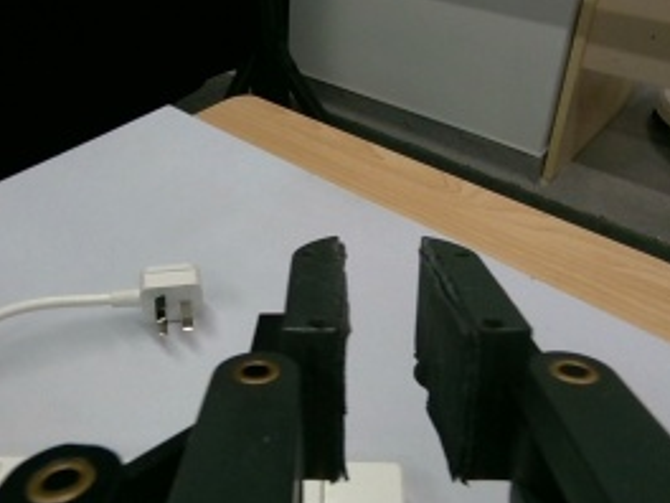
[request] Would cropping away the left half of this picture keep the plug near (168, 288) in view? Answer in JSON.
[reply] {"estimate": "no"}
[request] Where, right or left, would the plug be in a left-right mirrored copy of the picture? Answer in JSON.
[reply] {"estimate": "right"}
